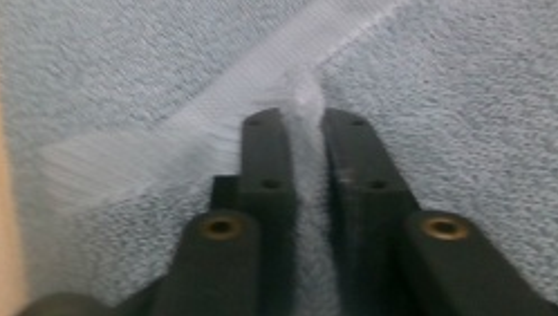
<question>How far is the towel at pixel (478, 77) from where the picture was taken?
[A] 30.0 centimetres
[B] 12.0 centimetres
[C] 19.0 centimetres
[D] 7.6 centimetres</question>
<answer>[B]</answer>
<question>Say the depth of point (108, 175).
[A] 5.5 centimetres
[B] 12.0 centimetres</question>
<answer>[B]</answer>
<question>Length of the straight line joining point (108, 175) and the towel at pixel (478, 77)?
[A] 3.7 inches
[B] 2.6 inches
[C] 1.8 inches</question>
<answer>[A]</answer>
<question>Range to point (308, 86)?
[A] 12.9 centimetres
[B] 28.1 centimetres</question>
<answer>[A]</answer>
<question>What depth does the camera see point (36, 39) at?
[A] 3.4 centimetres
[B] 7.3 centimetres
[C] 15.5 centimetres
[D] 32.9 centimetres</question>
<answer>[C]</answer>
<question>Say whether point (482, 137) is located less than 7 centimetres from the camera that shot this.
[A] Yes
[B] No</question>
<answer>[B]</answer>
